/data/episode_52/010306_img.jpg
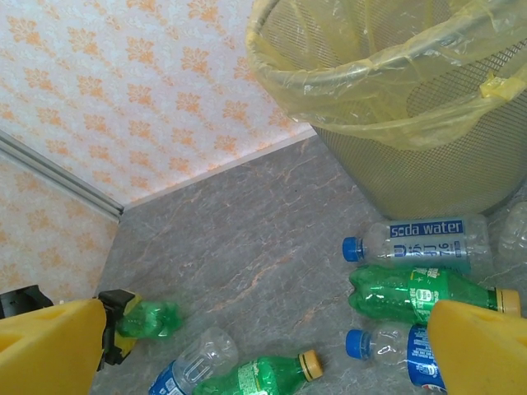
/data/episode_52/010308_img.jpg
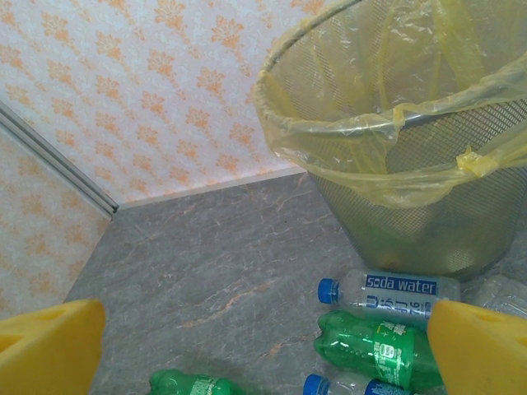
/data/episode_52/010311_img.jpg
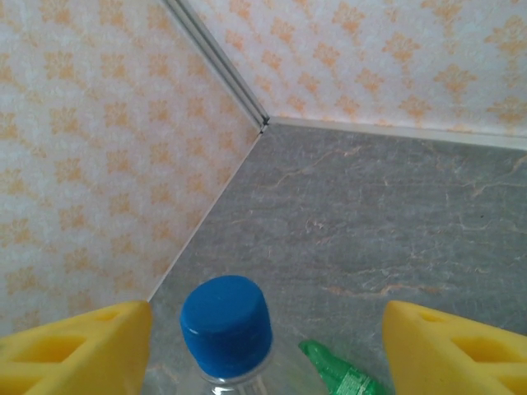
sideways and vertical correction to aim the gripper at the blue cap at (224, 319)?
left by 1.5 centimetres and down by 1.3 centimetres
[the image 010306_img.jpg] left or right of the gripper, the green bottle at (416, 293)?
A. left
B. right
B
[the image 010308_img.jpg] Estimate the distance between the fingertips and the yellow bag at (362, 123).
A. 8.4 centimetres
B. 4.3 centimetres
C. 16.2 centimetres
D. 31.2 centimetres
C
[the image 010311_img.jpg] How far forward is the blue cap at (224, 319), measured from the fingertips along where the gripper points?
1.0 centimetres
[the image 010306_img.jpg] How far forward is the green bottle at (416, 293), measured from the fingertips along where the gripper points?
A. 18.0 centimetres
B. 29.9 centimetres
A
